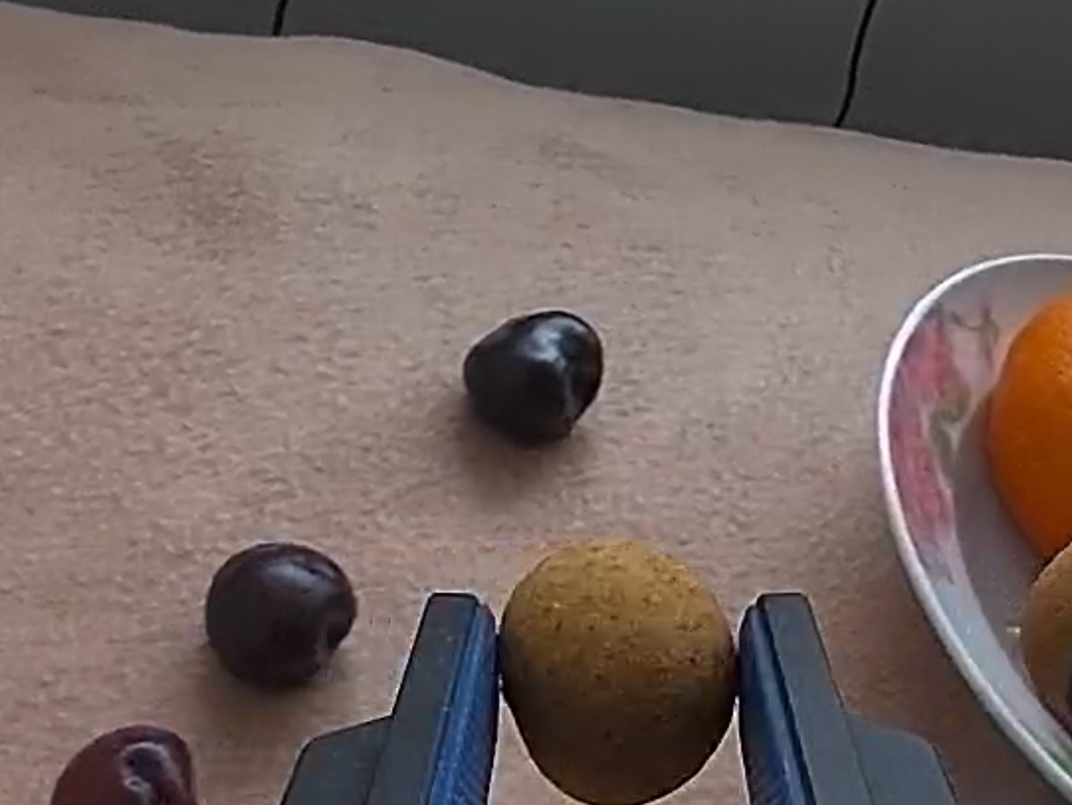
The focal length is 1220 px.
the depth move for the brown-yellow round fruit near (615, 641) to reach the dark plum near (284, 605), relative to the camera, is farther
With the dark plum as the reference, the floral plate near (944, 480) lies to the right in the picture.
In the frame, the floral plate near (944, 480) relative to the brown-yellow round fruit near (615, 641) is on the right.
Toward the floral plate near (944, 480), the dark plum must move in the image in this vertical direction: up.
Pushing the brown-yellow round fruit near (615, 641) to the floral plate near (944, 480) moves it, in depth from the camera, farther
